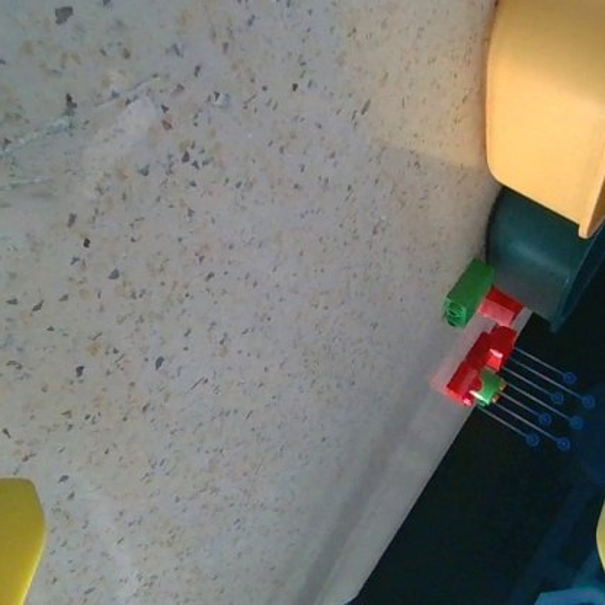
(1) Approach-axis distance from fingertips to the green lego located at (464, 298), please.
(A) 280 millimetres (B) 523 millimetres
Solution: A
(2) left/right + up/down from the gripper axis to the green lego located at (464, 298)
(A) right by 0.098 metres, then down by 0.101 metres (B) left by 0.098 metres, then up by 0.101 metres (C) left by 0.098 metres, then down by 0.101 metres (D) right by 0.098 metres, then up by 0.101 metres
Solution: A
